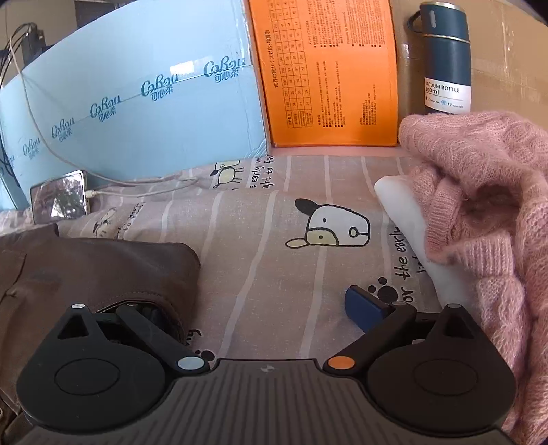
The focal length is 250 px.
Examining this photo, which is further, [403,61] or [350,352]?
[403,61]

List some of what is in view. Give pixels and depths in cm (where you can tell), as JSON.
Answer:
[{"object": "striped cartoon-dog bedsheet", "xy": [274, 246], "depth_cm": 19.5}, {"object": "fuzzy pink knitted sweater", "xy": [486, 212]}, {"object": "folded brown garment", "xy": [96, 270]}]

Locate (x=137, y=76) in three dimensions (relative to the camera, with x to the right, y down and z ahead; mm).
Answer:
(-170, -199, 263)

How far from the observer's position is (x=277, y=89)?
341 millimetres

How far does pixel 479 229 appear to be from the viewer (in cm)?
10.1

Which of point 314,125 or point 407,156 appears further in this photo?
point 314,125

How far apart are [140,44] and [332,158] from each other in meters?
0.30

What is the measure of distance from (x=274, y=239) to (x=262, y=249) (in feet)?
0.04

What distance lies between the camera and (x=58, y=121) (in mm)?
269

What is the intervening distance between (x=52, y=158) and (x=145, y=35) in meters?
0.24

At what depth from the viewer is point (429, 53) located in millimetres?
209

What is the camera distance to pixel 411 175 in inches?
6.25

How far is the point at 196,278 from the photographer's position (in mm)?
173

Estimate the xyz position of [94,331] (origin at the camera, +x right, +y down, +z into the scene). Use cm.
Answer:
(-5.4, 3.3, 6.2)

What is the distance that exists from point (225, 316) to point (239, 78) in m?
0.28

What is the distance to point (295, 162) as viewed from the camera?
0.31m

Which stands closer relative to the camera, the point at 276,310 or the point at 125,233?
the point at 276,310

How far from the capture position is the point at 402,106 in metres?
0.30
